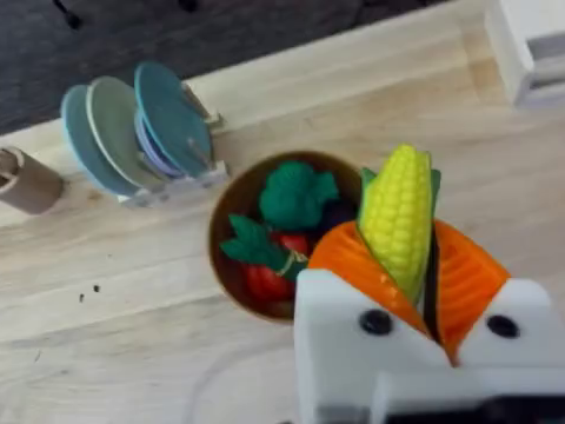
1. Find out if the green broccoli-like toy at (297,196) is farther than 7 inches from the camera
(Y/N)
Y.
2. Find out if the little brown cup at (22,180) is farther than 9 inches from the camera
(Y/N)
Y.
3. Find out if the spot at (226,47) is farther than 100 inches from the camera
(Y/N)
N.
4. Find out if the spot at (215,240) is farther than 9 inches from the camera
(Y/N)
Y.
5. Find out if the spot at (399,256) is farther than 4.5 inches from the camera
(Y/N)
Y.
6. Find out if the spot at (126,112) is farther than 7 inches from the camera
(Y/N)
Y.
